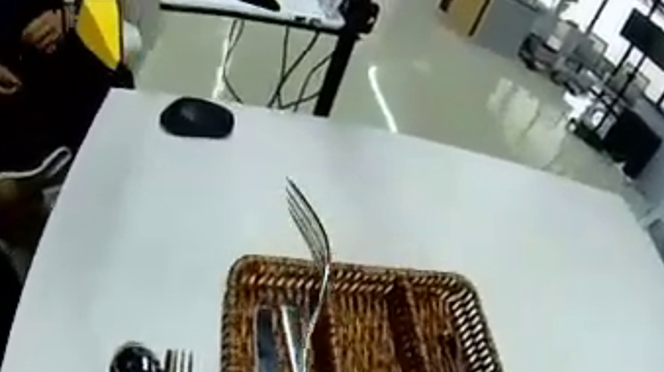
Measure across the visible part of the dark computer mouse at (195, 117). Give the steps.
Actual size ≈ 9.8 cm
Endpoints: (161, 116), (234, 120)
Apparent size = √((234 - 161)² + (120 - 116)²) = 73 px
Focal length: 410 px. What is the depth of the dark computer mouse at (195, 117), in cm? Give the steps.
Distance = focal length × actual size / apparent size = 410 × 9.8 / 73 = 55.0 cm
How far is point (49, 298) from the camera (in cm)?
32.4
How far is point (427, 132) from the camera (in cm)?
246.1
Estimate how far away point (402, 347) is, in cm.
37.4
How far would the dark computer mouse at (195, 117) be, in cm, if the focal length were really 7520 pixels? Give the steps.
Distance = focal length × actual size / apparent size = 7520 × 9.8 / 73 = 1009.5 cm
